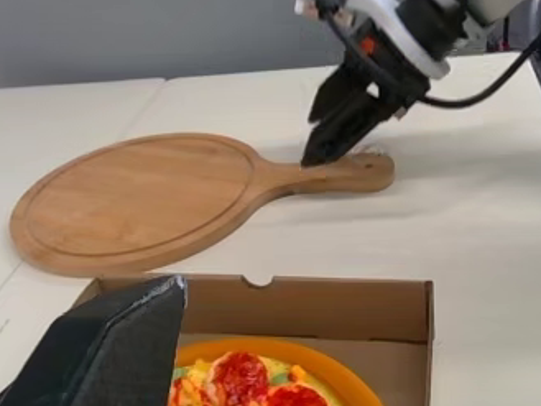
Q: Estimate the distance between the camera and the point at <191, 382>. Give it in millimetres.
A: Its depth is about 335 mm.
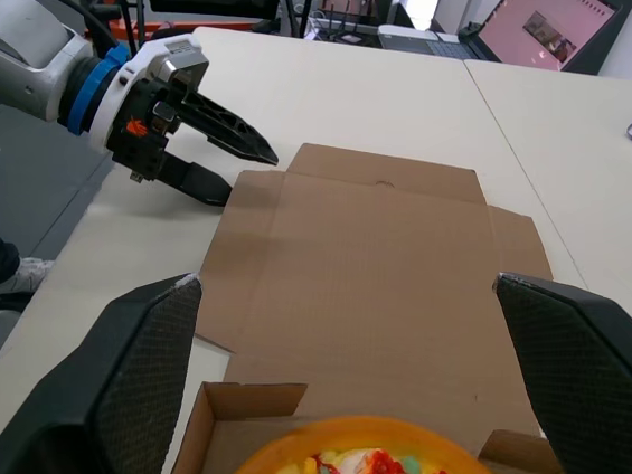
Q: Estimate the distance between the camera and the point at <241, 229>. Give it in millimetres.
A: Its depth is about 336 mm.
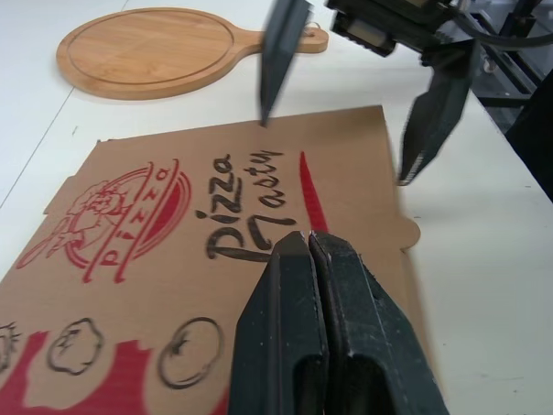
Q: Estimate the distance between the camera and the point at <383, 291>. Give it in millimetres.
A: Its depth is about 70 mm.
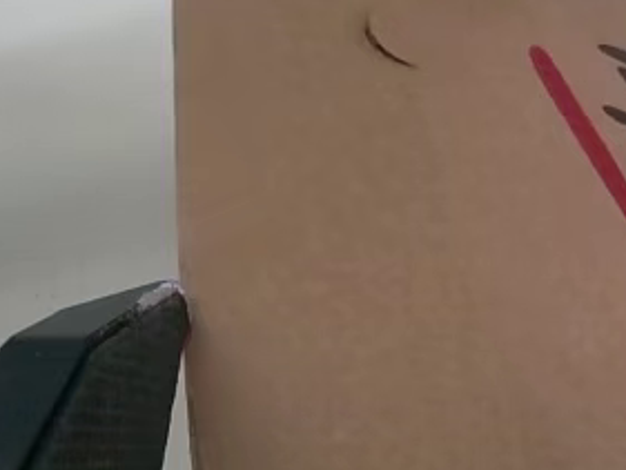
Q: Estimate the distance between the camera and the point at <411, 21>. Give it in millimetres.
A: Its depth is about 138 mm.
